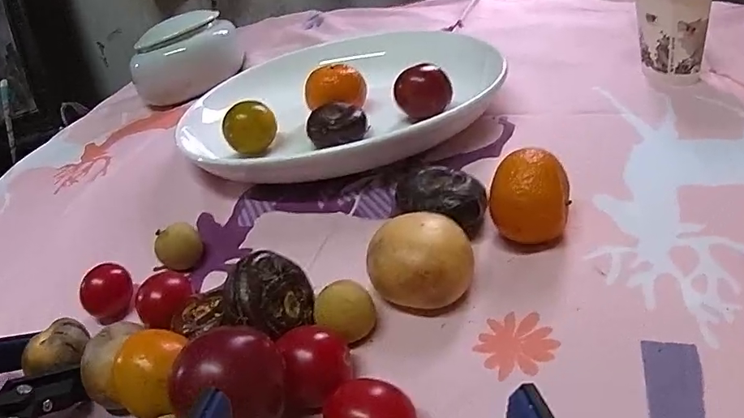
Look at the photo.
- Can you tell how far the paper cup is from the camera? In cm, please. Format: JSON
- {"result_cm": 28.2}
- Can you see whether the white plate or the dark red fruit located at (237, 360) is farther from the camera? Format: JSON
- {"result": "white plate"}
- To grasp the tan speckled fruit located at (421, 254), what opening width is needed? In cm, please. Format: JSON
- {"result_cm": 4.4}
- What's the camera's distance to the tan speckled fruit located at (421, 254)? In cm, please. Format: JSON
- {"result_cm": 20.0}
